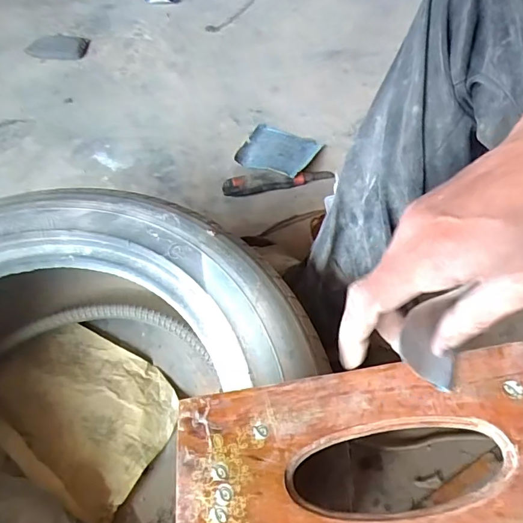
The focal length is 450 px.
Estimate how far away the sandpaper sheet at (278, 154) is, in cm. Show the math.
Edge pixels: (234, 159), (323, 145)
Actual span across the line of sight ≈ 16.7 cm
Span in the image = sqrt((323 - 234)^2 + (159 - 145)^2) = 90 px
Depth = focal length * actual span / span in the image = 450 * 16.7 / 90 = 83.5 cm
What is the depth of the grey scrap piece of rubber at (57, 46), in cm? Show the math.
Edge pixels: (27, 46), (88, 49)
Actual span across the line of sight ≈ 13.8 cm
Span in the image = sqrt((88 - 27)^2 + (49 - 46)^2) = 61 px
Depth = focal length * actual span / span in the image = 450 * 13.8 / 61 = 101.8 cm
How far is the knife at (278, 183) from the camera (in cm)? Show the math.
Edge pixels: (222, 191), (331, 172)
Actual span across the line of sight ≈ 19.3 cm
Span in the image = sqrt((331 - 222)^2 + (191 - 172)^2) = 111 px
Depth = focal length * actual span / span in the image = 450 * 19.3 / 111 = 78.2 cm
